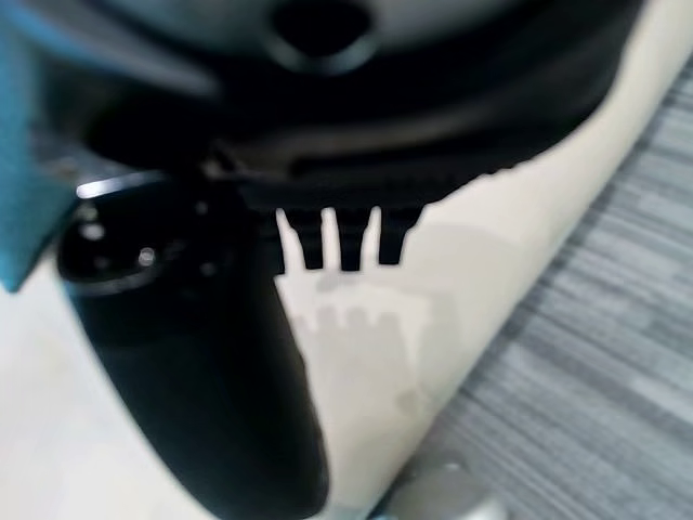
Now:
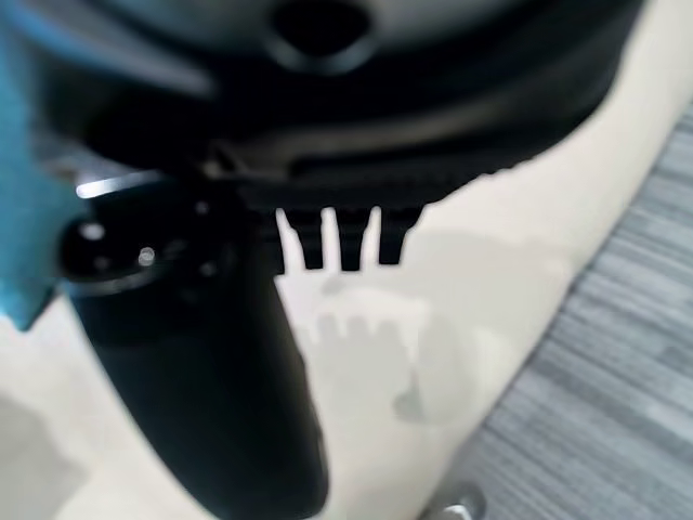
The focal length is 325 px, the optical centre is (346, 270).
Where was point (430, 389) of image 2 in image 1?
[404, 342]
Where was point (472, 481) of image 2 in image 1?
[457, 450]
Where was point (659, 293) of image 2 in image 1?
[647, 268]
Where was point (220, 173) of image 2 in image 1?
on the gripper
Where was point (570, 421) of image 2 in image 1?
[553, 393]
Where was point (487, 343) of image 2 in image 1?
[462, 298]
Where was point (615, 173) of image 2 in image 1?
[598, 135]
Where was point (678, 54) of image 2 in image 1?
[665, 16]
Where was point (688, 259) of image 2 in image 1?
[677, 235]
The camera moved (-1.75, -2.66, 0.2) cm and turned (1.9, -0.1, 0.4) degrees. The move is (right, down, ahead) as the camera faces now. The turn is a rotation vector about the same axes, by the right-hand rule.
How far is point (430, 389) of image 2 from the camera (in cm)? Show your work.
In image 1: (404, 342)
Lens distortion: small
Without the rotation = (404, 342) rotated by (-1.9, 0.1, -0.4) degrees = (406, 353)
Disparity in y = 353 - 389 = -36 px
Pixels from centre = 353 - 270 = 83 px
Depth = (focal length * move down - pixels from centre * move ahead) / disparity = (325 * (-2.66) - 83 * 0.2) / (-36) = (-864.5 - 16.6) / (-36) = -881.1 / (-36) = 24.5 cm
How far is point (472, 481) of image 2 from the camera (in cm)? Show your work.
In image 1: (457, 450)
Lens distortion: small
Without the rotation = (457, 450) rotated by (-1.9, 0.1, -0.4) degrees = (461, 464)
Disparity in y = 464 - 481 = -17 px
Pixels from centre = 464 - 270 = 194 px
Depth = (focal length * move down - pixels from centre * move ahead) / disparity = (325 * (-2.66) - 194 * 0.2) / (-17) = (-864.5 - 38.8) / (-17) = -903.3 / (-17) = 53.1 cm
